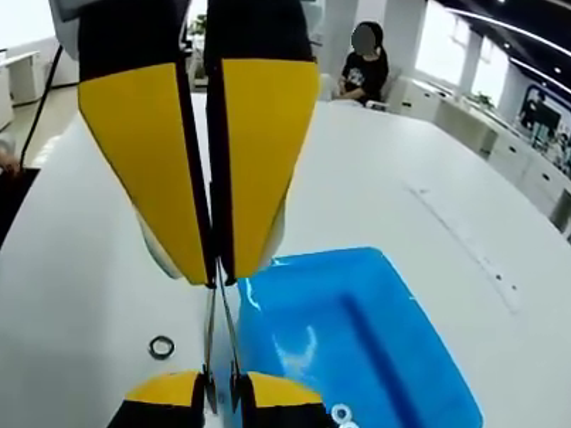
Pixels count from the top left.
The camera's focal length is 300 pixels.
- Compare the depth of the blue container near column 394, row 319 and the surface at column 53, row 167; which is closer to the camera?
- The blue container near column 394, row 319
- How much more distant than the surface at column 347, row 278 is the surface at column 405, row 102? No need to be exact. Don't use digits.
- Three hundred six centimetres
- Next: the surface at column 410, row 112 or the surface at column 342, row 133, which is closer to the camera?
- The surface at column 342, row 133
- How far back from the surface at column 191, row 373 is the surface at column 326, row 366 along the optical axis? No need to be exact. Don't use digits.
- Eleven centimetres
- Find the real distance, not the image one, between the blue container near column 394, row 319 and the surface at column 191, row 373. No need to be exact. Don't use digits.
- Seventeen centimetres
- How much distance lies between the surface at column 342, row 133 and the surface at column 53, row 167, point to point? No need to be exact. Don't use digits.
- Fifty-five centimetres
